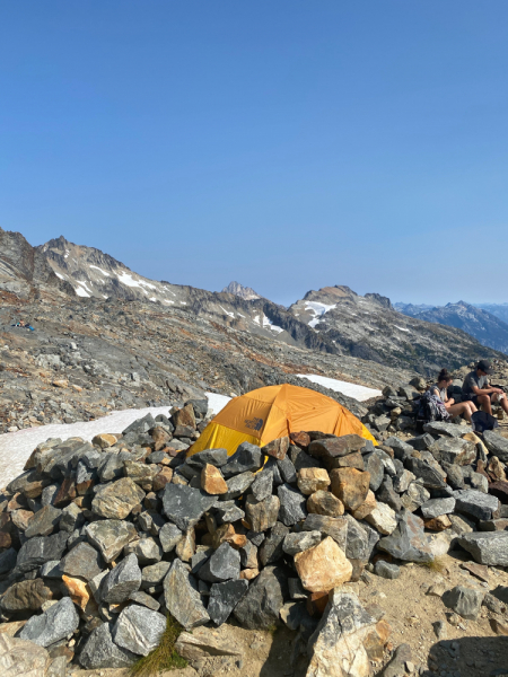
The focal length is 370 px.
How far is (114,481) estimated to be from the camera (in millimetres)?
8219

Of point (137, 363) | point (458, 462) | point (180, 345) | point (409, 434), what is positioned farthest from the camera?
point (180, 345)

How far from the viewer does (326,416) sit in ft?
34.7

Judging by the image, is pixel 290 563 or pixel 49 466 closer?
pixel 290 563

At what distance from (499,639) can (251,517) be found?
4209mm

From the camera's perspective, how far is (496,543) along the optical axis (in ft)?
24.4

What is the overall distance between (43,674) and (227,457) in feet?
14.6

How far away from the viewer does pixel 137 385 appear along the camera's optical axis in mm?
25875

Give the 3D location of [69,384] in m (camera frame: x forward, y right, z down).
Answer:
(22.23, -10.96, 2.71)

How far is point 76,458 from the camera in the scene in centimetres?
924

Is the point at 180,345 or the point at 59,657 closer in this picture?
the point at 59,657

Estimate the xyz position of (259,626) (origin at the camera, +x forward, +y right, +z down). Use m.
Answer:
(6.35, 0.09, 4.89)

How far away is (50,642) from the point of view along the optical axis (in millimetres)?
6379

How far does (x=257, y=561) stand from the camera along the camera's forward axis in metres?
7.05

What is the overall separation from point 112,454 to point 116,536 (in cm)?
212

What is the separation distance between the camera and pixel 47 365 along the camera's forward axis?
23516mm

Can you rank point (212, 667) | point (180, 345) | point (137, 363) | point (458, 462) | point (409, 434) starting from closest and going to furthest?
point (212, 667) < point (458, 462) < point (409, 434) < point (137, 363) < point (180, 345)

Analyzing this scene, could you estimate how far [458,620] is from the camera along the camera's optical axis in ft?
19.7

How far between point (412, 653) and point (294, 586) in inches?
76.1

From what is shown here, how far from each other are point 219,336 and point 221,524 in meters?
48.4

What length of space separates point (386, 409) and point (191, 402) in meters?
8.89

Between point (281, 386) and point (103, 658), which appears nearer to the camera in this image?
point (103, 658)

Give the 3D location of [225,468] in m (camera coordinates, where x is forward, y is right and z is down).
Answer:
(7.90, -0.61, 2.75)
